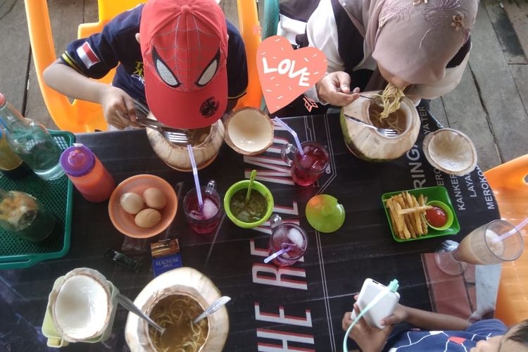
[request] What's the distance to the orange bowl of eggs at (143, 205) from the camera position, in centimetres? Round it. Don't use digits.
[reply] Ninety-eight centimetres.
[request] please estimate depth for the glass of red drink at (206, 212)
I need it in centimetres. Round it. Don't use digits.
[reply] One hundred one centimetres.
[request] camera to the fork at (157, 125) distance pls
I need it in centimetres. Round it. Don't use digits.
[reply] One hundred centimetres.
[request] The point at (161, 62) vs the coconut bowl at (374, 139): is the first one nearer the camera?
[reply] Yep.
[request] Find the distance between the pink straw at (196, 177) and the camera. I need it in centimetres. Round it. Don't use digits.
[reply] Ninety-five centimetres.
